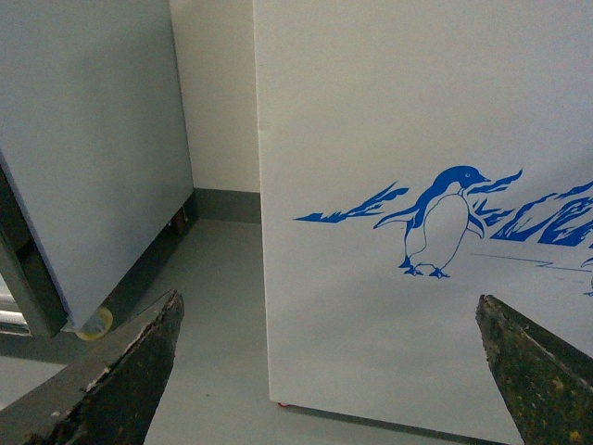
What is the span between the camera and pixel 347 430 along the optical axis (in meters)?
0.573

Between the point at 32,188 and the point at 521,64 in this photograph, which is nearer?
the point at 521,64

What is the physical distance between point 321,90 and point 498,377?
27.6 centimetres

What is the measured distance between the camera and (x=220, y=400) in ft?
2.045

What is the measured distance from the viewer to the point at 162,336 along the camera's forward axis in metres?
0.086

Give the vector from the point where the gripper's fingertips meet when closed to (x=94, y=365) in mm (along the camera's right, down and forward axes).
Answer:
(-47, 5, -33)

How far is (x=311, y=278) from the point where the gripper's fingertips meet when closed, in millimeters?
332

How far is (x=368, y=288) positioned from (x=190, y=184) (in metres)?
0.834

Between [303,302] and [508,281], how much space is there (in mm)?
226

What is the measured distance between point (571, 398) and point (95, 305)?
2.568 ft

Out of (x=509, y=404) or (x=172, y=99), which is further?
(x=172, y=99)

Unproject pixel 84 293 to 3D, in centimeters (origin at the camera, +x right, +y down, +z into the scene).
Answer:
(-38.3, 11.9, 66.4)

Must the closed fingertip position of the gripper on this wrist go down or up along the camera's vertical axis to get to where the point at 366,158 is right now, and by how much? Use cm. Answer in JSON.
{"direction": "up", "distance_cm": 8.5}

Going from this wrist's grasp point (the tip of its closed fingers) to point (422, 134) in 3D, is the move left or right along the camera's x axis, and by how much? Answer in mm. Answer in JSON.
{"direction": "right", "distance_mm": 101}

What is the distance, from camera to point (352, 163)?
0.348m

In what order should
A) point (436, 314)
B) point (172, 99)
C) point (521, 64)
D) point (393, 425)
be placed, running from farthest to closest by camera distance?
point (172, 99) → point (393, 425) → point (436, 314) → point (521, 64)

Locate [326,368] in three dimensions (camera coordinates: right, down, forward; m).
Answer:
(0.042, 0.194, 0.510)

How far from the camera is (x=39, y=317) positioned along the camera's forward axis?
0.571 meters

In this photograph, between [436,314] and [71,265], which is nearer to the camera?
[436,314]

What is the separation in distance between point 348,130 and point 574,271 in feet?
0.869

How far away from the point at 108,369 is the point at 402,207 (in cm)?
32.9

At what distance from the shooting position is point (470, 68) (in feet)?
0.950

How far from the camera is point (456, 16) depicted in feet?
0.902

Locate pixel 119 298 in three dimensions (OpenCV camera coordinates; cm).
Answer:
(-36.7, 14.8, 76.6)

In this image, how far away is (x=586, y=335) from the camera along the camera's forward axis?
1.307 feet

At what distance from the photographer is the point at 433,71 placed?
11.63 inches

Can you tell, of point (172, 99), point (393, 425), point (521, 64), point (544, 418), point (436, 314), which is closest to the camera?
point (544, 418)
